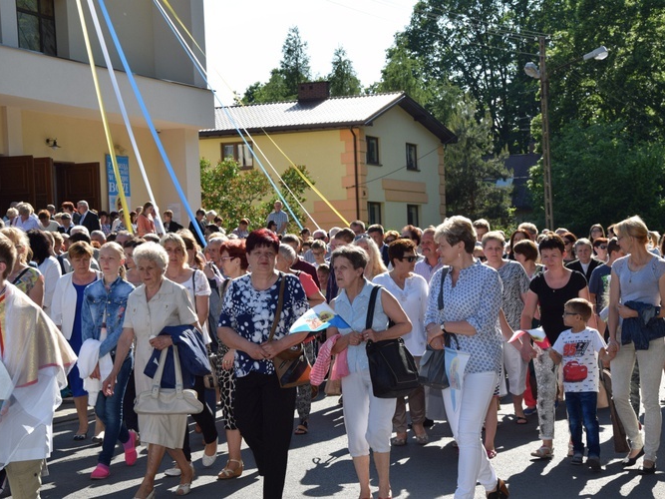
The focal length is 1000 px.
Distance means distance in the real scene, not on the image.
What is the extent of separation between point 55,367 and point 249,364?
1395 mm

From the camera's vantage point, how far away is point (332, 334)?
279 inches

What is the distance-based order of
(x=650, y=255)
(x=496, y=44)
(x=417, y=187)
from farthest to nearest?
(x=496, y=44), (x=417, y=187), (x=650, y=255)

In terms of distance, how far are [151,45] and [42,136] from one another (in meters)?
5.21

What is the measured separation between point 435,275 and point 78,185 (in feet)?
63.9

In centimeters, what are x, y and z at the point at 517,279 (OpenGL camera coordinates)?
(193, -32, -1041)

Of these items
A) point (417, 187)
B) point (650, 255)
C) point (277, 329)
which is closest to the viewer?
point (277, 329)

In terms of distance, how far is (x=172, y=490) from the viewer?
26.1ft

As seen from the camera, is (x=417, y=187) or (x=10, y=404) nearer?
(x=10, y=404)

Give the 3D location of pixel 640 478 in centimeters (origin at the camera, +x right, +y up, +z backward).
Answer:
(244, -181, -792)

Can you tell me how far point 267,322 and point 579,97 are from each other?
4872 cm

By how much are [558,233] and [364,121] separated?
21.6m

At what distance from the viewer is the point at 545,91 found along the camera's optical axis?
3347 cm

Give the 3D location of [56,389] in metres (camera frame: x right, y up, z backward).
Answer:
(-1.55, -0.79, -5.64)

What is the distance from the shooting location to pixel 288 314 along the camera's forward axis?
21.7 feet

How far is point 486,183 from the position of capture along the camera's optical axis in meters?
53.2

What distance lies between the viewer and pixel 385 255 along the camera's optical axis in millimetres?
15832

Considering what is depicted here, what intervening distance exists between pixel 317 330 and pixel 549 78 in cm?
4957

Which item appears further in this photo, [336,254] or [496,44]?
[496,44]

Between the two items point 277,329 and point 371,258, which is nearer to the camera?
point 277,329

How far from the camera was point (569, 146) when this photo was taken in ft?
149

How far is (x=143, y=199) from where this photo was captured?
1079 inches

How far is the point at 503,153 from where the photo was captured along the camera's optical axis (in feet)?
180
